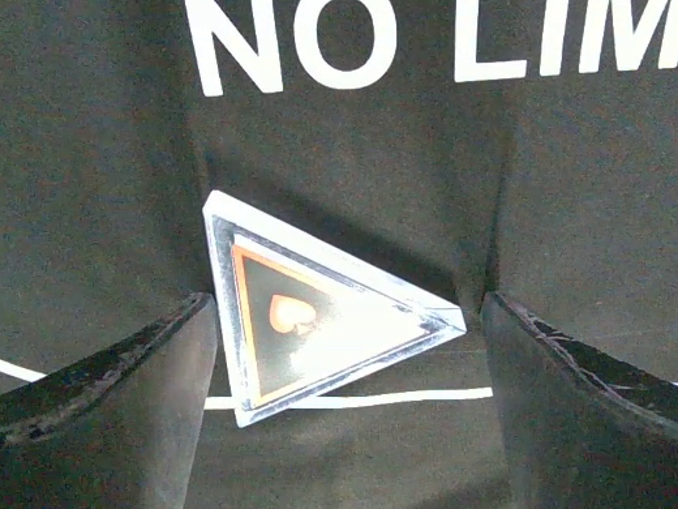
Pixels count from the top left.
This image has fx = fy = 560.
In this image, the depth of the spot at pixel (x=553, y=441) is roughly 0.094 metres.
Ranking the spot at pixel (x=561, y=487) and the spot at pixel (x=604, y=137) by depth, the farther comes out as the spot at pixel (x=604, y=137).
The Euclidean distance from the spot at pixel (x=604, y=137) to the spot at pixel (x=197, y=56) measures 0.092 metres.
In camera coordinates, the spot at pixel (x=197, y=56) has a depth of 0.117 metres.
